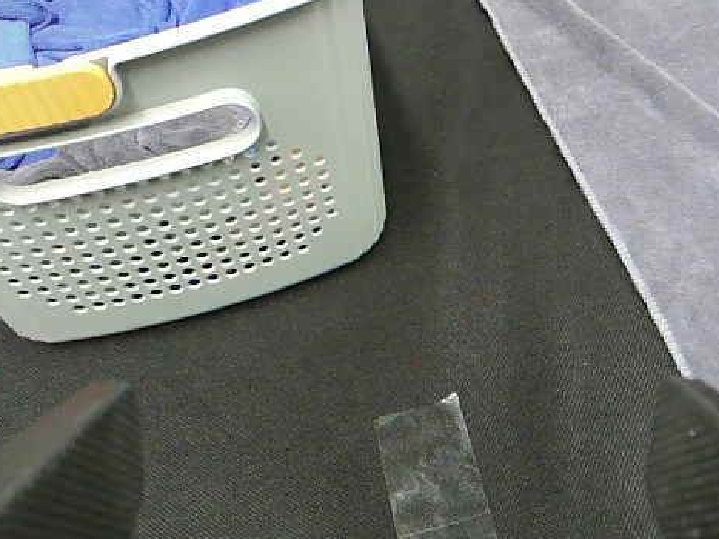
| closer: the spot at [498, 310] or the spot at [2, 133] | spot at [2, 133] |
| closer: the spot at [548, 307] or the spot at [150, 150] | spot at [150, 150] |
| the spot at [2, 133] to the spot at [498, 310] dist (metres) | 0.26 |
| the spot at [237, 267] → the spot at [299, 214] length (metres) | 0.05 |
